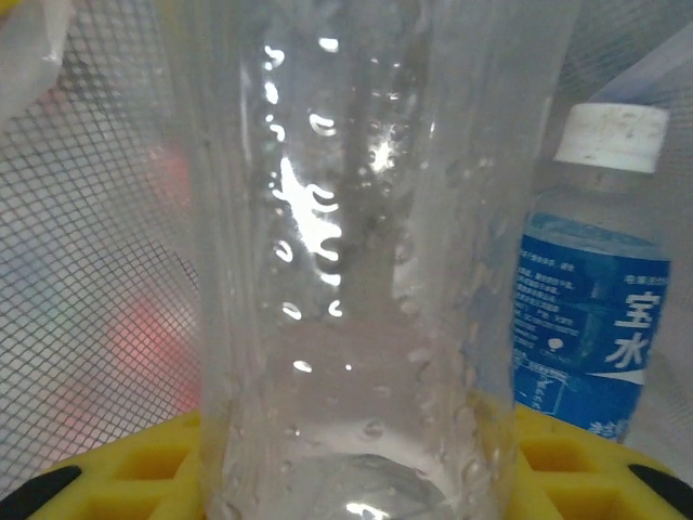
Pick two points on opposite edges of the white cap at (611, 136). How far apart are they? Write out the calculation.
True size ≈ 1.9 cm
Opposite edges: (607, 166), (616, 104)
Size in the image = √((616 − 607)² + (166 − 104)²) = 63 px
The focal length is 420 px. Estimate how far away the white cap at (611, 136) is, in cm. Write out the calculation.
Depth = focal length × true size / size in the image = 420 × 1.9 / 63 = 12.7 cm
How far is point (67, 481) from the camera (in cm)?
6.0
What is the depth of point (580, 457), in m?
0.066
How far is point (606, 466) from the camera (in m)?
0.062
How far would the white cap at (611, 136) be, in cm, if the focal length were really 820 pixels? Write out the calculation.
Depth = focal length × true size / size in the image = 820 × 1.9 / 63 = 24.7 cm
